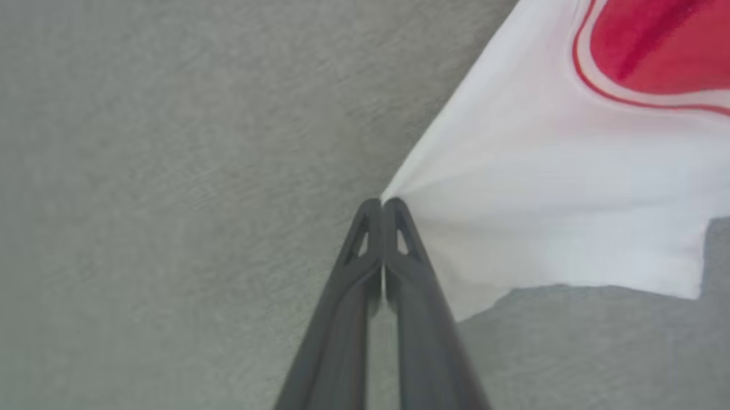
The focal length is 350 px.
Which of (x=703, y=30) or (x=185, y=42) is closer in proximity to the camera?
(x=703, y=30)

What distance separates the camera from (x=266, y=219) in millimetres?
168

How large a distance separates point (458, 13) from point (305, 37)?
7.0cm

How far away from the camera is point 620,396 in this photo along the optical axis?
14.2cm

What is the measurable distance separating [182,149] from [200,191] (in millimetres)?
23

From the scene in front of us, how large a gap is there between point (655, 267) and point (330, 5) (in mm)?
183

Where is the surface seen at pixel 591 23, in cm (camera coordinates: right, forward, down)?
(9.2, 12.8, -7.4)

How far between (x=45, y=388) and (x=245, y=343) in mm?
138

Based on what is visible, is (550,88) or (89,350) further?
(89,350)

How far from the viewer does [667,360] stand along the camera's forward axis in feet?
0.448

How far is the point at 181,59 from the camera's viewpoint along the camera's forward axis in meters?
0.177

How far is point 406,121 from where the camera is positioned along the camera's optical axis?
151mm

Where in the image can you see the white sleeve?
(574, 207)

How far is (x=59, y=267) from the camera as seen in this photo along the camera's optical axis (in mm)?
201

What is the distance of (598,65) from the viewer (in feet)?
0.427

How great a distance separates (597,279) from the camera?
13.8 centimetres

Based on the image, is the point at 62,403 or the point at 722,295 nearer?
the point at 722,295

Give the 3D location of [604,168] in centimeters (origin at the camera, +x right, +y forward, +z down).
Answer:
(8.6, 11.7, -1.3)
